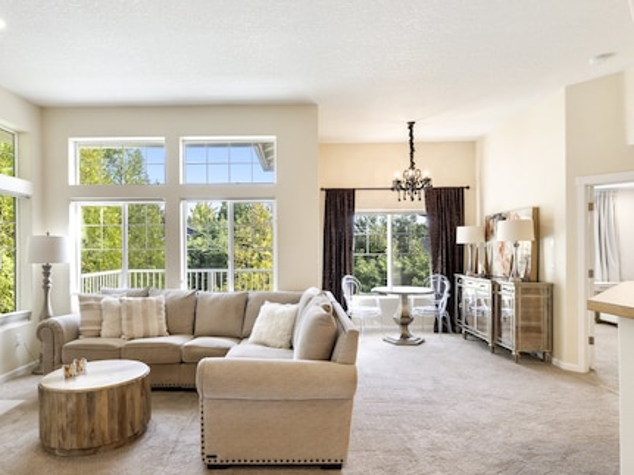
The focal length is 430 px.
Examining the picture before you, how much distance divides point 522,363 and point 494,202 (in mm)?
2515

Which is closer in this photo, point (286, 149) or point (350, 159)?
point (286, 149)

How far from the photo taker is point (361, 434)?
310cm

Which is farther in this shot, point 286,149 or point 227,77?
point 286,149

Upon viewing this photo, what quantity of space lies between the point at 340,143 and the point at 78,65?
4.17 metres

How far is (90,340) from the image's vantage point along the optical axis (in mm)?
4031

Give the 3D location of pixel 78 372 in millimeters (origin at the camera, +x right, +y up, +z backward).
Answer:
(-1726, -979, -2993)

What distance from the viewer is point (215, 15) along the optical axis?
10.4 ft

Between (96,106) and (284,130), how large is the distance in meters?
2.27

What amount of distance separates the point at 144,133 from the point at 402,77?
3042mm

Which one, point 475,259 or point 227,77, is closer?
point 227,77

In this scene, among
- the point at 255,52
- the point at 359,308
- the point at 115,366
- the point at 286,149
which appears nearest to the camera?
the point at 115,366

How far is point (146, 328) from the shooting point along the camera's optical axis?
420 centimetres

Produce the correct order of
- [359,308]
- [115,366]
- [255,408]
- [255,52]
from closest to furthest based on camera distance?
[255,408]
[115,366]
[255,52]
[359,308]

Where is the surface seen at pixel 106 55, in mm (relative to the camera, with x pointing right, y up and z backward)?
(-1840, 1585, -3736)

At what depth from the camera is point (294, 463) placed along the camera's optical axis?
8.45 feet

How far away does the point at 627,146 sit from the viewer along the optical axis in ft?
15.1

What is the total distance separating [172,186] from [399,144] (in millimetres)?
3874

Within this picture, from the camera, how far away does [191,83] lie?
4444 millimetres

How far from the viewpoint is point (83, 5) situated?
296cm

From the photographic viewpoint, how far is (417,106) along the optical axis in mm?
5420

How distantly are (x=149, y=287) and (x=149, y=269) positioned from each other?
0.22m

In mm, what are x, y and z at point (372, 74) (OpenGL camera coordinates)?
(536, 1596, -4360)
